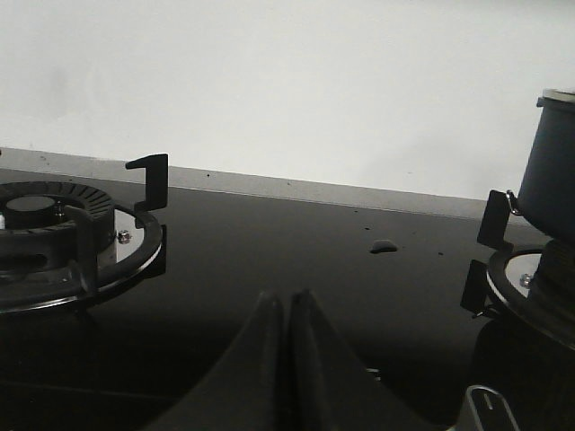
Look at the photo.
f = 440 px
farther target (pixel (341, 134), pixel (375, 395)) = Pixel (341, 134).
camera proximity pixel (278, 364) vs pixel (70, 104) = Pixel (278, 364).
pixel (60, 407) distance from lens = 20.4 cm.
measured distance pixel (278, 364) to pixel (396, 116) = 49.7 cm.
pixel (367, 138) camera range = 55.9 cm.
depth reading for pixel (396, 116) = 54.8 cm.
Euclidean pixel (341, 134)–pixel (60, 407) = 43.1 cm.
